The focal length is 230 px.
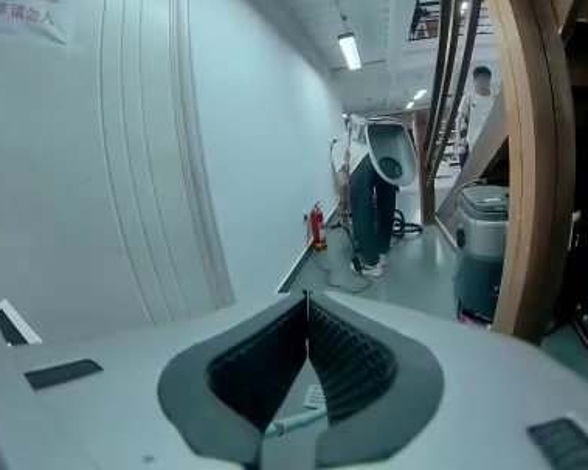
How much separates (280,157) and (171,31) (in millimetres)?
1365

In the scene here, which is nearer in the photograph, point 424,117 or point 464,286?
point 464,286

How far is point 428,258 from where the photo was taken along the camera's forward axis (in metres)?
2.278

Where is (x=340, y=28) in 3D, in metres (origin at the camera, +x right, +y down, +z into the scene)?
(0.658, -2.883, 2.445)

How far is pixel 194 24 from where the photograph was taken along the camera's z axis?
896 mm

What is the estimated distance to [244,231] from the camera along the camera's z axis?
5.227 ft

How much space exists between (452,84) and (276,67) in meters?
1.581

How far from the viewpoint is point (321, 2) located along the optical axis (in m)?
1.834

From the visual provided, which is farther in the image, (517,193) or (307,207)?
(307,207)

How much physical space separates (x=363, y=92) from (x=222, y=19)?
12.840 ft

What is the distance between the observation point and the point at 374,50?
3.168m

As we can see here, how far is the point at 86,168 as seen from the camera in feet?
2.060

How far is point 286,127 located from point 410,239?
2009 millimetres

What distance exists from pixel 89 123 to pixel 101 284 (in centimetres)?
56.3

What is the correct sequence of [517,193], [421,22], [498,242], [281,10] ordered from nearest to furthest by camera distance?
[517,193] < [498,242] < [281,10] < [421,22]

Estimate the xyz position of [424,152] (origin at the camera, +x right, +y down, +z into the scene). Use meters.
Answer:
(1.659, -0.973, 2.579)

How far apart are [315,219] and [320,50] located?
112.04 inches

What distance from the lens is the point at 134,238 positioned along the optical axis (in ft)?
2.771

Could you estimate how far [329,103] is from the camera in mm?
3767

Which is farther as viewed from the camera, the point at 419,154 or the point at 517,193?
the point at 419,154

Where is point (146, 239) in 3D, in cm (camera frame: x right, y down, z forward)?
(-60.1, 4.3, 89.8)

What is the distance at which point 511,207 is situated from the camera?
71.7 centimetres

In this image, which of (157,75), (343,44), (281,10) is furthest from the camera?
(343,44)
